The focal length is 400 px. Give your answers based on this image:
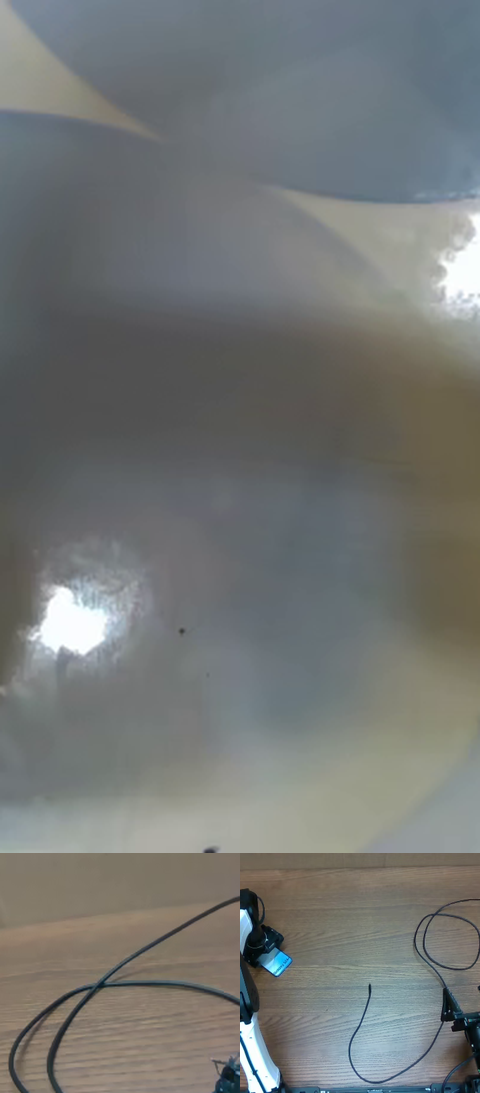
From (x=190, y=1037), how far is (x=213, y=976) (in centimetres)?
10.1

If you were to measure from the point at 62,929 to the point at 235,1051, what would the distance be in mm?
320

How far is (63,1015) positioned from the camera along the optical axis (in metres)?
0.422

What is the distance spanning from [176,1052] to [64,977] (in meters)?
0.171

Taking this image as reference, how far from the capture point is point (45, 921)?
630mm

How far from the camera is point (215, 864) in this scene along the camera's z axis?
604mm

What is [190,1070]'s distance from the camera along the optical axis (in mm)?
351

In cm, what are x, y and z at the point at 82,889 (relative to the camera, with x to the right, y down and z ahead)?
(-5.7, -12.7, 60.9)

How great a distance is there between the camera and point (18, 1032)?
0.402 meters

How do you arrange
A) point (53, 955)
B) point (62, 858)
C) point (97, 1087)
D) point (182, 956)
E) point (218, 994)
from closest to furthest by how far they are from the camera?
point (97, 1087), point (218, 994), point (182, 956), point (53, 955), point (62, 858)

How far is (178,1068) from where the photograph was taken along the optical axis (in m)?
0.353

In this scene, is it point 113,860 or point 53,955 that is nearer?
point 53,955

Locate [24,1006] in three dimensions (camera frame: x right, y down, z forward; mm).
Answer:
(-106, 38, 441)

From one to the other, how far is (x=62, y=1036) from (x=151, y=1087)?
10.0 cm

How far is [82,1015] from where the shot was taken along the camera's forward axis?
41.9 cm

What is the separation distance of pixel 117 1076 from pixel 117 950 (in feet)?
0.695

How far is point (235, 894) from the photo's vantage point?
628 millimetres

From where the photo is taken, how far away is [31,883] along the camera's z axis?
1.964ft

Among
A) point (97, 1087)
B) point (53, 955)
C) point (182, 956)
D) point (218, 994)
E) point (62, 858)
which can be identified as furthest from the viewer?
point (62, 858)

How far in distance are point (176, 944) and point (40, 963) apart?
172 mm

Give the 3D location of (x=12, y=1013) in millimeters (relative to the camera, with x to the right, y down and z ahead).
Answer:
(-116, 45, 431)

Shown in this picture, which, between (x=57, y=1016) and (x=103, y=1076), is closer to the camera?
(x=103, y=1076)

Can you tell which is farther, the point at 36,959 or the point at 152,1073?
the point at 36,959
